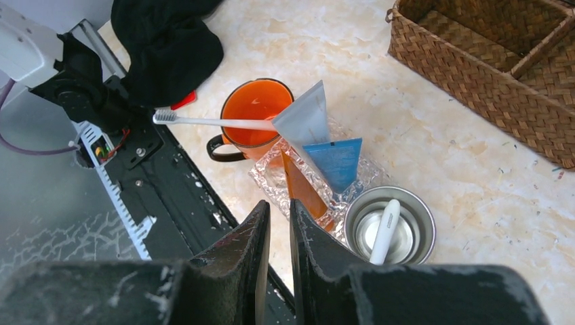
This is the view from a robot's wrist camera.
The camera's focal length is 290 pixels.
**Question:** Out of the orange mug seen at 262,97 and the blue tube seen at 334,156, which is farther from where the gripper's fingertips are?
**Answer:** The orange mug.

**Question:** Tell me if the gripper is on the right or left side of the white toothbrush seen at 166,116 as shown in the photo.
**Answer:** Right.

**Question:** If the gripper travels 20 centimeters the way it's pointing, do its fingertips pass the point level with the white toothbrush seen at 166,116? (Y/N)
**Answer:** Y.

